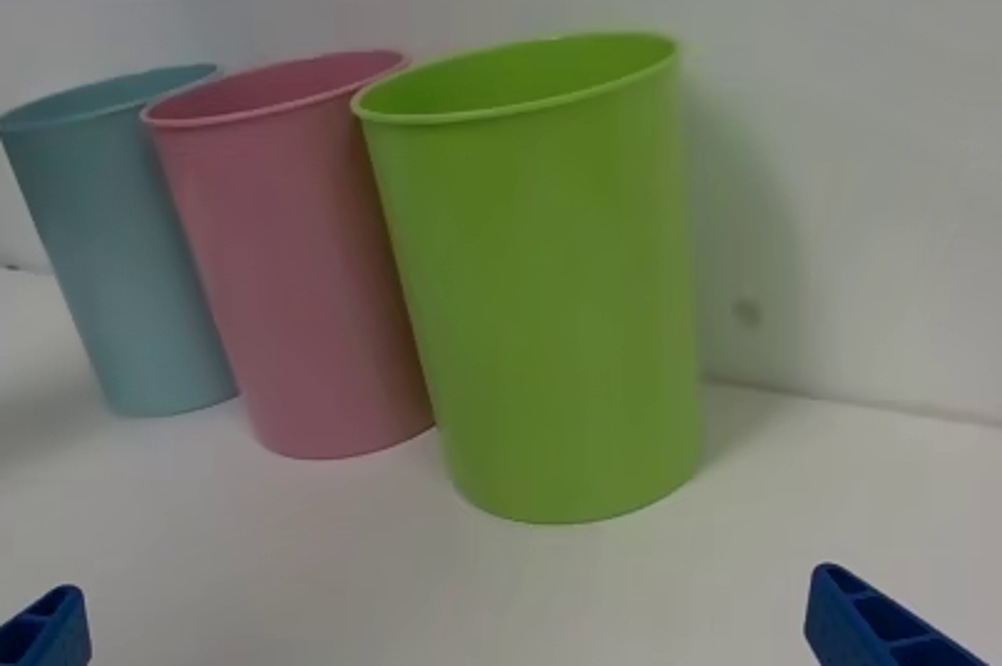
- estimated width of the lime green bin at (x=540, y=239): 0.14 m
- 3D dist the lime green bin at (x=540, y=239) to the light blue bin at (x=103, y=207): 0.34 m
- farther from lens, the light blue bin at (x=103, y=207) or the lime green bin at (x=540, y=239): the light blue bin
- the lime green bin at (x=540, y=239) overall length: 0.27 m
